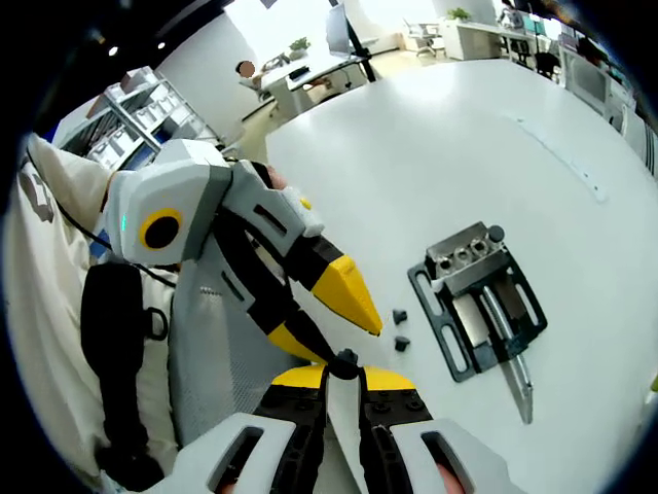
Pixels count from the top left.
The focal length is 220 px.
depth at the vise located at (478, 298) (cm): 19.8
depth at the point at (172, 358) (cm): 18.0
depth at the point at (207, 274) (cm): 13.7
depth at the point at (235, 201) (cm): 11.7
